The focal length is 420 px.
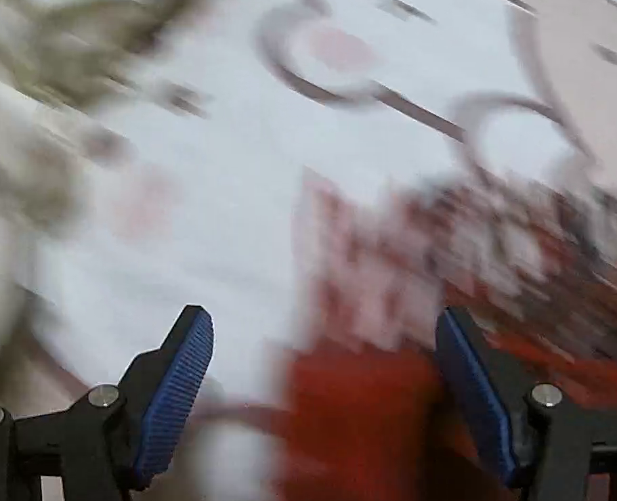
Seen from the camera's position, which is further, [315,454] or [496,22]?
[496,22]

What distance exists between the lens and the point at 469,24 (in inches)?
10.50

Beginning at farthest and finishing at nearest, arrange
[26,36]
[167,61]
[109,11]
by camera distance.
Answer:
1. [167,61]
2. [109,11]
3. [26,36]

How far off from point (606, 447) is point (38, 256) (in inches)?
8.77

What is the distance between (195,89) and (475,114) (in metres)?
0.173

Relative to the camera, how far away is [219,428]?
158mm

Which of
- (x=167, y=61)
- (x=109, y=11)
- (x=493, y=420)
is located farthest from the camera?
(x=167, y=61)

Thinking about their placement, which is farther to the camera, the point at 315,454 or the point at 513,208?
the point at 513,208

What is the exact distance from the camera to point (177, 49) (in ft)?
0.804

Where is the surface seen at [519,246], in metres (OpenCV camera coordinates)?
(0.108, 0.000, 0.196)

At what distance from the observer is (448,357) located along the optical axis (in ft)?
0.345

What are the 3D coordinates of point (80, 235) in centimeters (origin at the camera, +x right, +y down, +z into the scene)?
(-11.5, -0.5, 18.8)

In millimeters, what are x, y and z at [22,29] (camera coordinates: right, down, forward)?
(-131, -94, 135)

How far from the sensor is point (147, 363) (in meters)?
0.091

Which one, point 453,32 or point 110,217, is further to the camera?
point 453,32

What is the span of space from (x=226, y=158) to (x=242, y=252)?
0.181 ft

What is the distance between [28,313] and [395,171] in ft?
0.657

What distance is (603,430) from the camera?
0.064 meters

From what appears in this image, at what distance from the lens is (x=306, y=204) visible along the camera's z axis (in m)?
0.204

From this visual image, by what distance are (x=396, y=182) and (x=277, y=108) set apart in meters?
0.081

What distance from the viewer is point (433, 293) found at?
18.6cm

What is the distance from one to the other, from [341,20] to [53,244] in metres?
0.236

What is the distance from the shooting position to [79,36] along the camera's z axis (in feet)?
0.569
